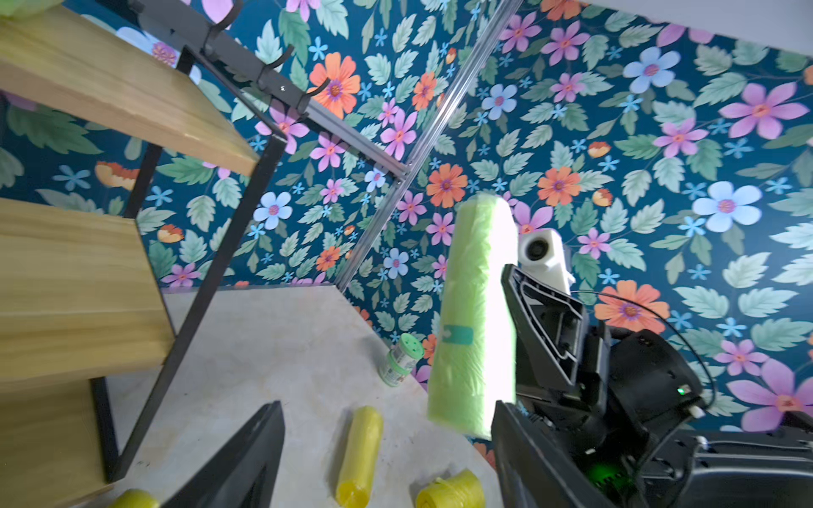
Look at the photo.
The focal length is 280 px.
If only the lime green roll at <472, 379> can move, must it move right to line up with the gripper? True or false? False.
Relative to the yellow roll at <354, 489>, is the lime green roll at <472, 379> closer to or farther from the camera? closer
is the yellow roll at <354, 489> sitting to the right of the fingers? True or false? False.
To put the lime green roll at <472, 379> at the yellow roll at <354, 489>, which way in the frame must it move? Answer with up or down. down
